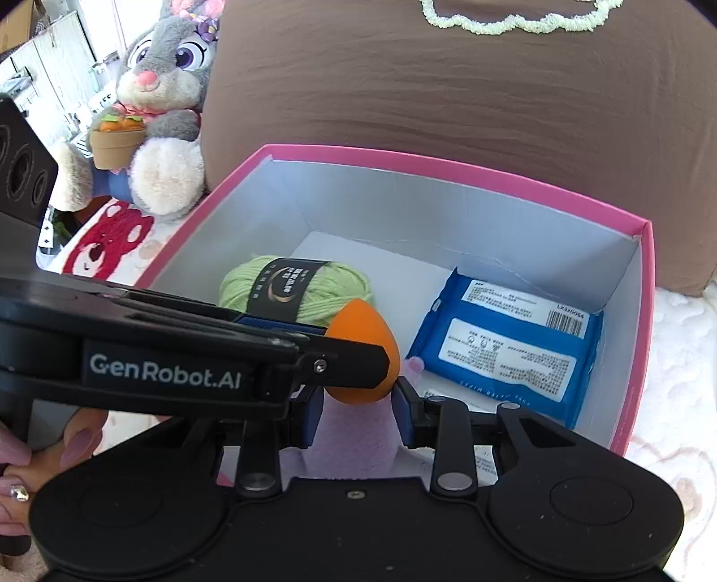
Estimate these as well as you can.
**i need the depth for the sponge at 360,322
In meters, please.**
0.143 m.

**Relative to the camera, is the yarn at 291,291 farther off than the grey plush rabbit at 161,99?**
No.

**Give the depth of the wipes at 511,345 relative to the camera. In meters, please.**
0.200 m.

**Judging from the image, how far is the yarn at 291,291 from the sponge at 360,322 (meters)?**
0.073 m.

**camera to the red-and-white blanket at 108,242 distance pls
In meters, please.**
0.461 m.

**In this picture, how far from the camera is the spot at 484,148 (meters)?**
0.203 m.

